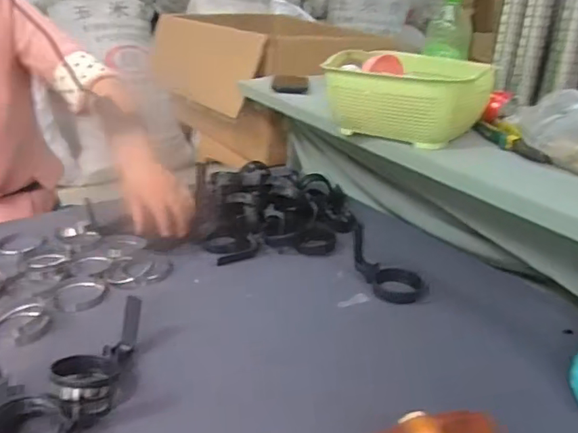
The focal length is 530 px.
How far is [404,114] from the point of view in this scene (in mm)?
767

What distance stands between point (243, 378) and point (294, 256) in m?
0.278

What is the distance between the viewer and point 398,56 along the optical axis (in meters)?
0.890

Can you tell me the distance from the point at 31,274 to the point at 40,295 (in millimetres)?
48

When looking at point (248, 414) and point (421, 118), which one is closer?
point (248, 414)

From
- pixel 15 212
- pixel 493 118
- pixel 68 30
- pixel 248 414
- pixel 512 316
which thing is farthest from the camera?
pixel 68 30

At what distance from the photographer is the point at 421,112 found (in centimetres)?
74.5

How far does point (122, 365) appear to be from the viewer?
60.9cm

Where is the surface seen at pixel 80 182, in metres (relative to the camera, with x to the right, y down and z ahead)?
(-0.913, -0.150, 2.329)

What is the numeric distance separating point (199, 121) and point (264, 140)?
233 mm

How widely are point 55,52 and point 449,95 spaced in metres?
0.684

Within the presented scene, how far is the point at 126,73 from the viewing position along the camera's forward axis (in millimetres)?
2227

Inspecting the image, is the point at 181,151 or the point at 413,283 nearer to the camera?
the point at 413,283

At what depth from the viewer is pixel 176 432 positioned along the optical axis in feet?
1.742

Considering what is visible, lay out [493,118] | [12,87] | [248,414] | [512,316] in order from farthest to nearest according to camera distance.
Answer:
[12,87], [493,118], [512,316], [248,414]

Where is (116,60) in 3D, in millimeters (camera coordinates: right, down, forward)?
(-709, -639, 2175)

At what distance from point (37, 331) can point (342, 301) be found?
0.395 metres

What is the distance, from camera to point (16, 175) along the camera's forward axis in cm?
103.2

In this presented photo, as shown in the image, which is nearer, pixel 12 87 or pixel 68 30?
pixel 12 87

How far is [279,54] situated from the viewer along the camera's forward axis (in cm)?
121.3

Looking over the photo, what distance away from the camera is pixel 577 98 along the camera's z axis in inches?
30.38

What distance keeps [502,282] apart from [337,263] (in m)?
0.249

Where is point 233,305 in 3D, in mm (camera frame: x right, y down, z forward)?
(-77, 123, 734)
